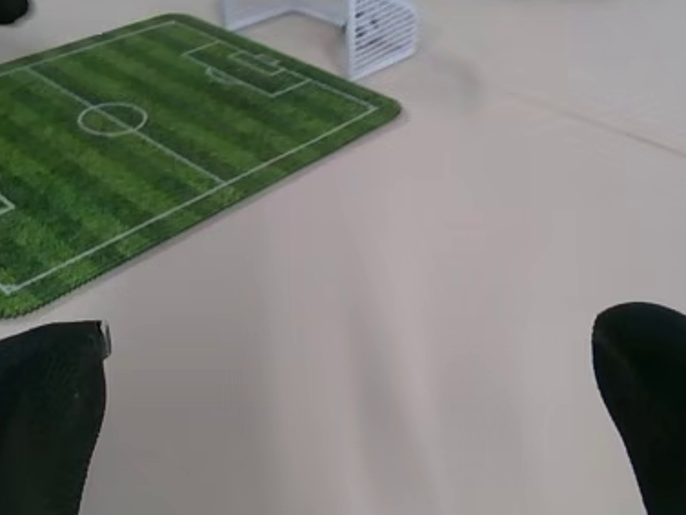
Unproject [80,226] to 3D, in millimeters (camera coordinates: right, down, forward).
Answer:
(-108, -13, 293)

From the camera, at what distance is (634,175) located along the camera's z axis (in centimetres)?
35.0

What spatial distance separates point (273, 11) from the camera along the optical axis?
493mm

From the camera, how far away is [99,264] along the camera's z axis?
274 mm

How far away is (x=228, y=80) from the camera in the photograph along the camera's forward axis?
0.408 metres

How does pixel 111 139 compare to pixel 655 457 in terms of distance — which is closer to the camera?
pixel 655 457

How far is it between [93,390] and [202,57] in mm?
365

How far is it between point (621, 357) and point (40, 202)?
0.271 metres

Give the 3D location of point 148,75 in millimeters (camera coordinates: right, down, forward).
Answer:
(-111, -103, 408)

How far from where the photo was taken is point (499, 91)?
16.52 inches

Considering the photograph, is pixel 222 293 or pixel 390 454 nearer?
pixel 390 454

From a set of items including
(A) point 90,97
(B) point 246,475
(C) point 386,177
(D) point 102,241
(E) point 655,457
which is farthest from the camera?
(A) point 90,97

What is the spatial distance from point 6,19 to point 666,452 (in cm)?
38.3

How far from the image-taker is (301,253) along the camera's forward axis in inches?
11.35

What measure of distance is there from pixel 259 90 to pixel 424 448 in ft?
0.815

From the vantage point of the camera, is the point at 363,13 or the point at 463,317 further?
the point at 363,13

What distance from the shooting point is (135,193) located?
31.5 centimetres

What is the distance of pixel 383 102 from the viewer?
394mm

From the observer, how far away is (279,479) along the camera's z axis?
203mm

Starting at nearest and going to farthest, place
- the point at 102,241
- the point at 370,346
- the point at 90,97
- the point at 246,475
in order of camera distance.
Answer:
the point at 246,475 → the point at 370,346 → the point at 102,241 → the point at 90,97

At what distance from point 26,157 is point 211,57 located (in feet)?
0.462

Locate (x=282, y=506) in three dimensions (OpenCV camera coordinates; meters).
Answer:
(-0.017, 0.070, 0.196)

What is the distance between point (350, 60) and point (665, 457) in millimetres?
354
